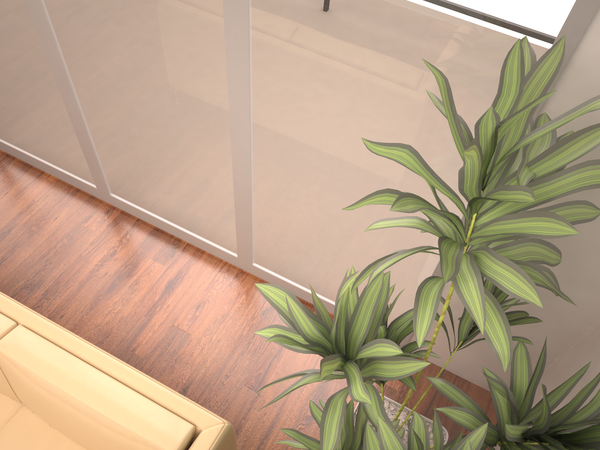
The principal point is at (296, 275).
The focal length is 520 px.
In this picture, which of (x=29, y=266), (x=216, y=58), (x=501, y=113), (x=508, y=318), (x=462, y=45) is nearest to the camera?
(x=501, y=113)

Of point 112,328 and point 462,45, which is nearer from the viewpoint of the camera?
point 462,45

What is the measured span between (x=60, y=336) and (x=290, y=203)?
3.68 ft

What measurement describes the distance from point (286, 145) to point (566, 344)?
4.78 ft

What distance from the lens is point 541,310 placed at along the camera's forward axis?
6.97ft

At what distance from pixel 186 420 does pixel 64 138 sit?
1.96m

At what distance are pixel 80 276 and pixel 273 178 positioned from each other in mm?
1422

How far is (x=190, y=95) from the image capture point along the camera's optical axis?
2.17 metres

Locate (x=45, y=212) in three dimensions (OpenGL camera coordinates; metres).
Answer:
(-1.57, 0.39, -3.25)

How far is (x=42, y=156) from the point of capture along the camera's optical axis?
3257 millimetres

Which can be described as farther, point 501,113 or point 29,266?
point 29,266

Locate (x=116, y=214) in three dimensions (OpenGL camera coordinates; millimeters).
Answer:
(-1135, 387, -3273)

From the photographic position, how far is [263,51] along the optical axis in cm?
181

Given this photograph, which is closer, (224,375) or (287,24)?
(287,24)

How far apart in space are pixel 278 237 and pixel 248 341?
62 centimetres

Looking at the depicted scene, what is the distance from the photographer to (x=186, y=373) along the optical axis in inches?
108

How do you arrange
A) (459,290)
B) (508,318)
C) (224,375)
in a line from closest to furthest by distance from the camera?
(459,290) → (508,318) → (224,375)

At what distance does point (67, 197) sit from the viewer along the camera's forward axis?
3.32m

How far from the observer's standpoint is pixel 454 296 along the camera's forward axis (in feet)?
7.65

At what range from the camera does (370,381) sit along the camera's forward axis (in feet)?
5.97

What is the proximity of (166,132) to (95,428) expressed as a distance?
4.49 feet

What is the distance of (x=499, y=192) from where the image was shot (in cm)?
108

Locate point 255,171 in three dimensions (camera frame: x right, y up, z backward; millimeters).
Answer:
(-185, 470, -2339)
